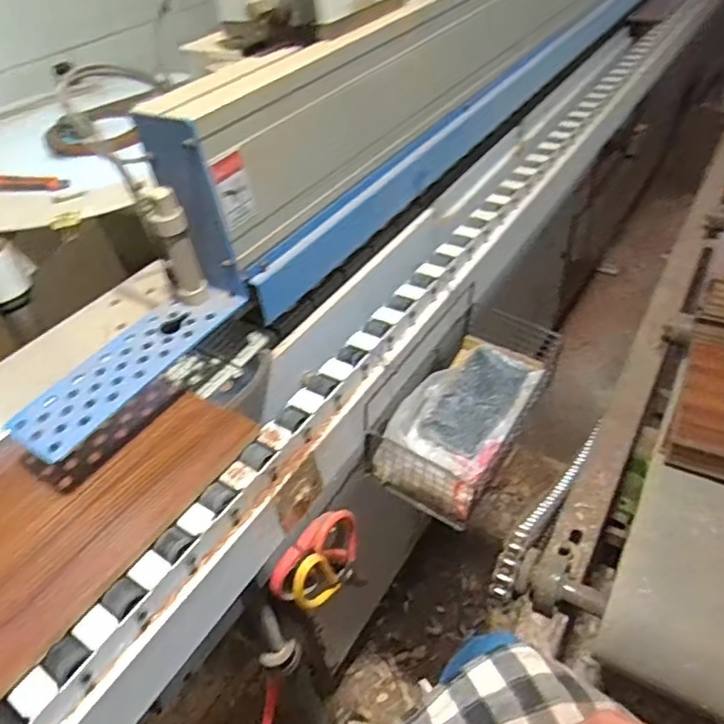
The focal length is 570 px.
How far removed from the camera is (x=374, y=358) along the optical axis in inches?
23.82

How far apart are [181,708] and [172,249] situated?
1.07 metres

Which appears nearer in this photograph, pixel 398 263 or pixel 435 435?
pixel 435 435

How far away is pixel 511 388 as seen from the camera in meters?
0.72

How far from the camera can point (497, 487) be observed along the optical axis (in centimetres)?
157.5

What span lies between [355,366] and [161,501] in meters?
0.22

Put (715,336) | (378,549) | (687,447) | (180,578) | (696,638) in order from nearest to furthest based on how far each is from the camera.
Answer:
(180,578), (696,638), (687,447), (715,336), (378,549)

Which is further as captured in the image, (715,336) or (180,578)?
(715,336)

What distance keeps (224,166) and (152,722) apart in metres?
1.18

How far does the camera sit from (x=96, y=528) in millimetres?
453

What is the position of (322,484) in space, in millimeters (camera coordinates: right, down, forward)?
(-40, 125, 574)

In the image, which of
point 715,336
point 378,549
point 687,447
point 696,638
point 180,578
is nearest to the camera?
point 180,578

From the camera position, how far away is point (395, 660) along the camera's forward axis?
4.035ft

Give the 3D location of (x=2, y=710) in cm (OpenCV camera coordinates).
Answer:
(-23.3, 22.6, 36.6)

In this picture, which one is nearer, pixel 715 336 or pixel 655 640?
pixel 655 640

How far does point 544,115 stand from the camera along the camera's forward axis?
1.22m

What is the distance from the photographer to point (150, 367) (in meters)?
0.51

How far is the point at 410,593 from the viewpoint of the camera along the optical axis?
4.408 ft

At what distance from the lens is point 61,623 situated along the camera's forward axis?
402 mm

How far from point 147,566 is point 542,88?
3.480 feet

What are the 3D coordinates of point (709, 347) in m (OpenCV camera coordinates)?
(0.488, -0.021, 0.794)

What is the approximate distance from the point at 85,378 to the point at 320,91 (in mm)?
369

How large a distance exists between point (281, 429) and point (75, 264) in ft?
2.36
